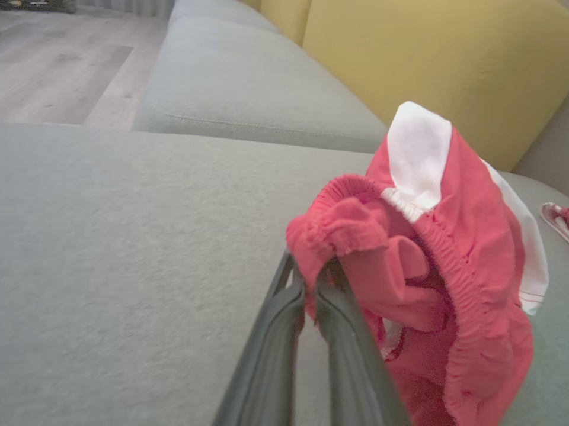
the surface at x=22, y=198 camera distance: 10 inches.
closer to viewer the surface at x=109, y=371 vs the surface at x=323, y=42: The surface at x=109, y=371.
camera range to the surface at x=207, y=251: 9 inches.
